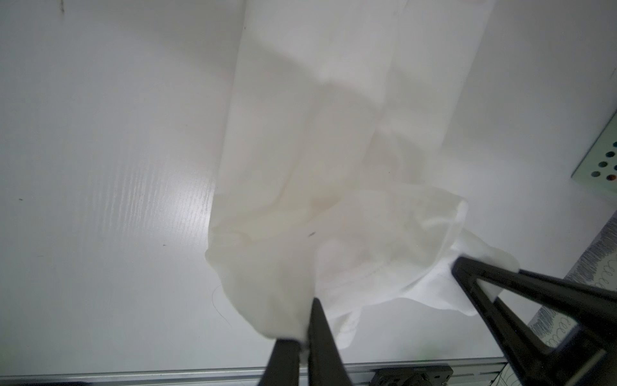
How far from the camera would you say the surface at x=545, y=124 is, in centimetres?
Somewhere near 27.3 centimetres.
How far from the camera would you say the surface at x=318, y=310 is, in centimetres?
Somewhere near 8.4 centimetres.
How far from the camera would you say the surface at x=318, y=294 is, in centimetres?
Somewhere near 12.5 centimetres.
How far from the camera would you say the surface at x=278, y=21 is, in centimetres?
Somewhere near 16.8 centimetres.
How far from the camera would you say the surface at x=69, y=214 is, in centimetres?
Somewhere near 17.7 centimetres.
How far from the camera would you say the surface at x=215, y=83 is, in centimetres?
Somewhere near 17.1 centimetres.
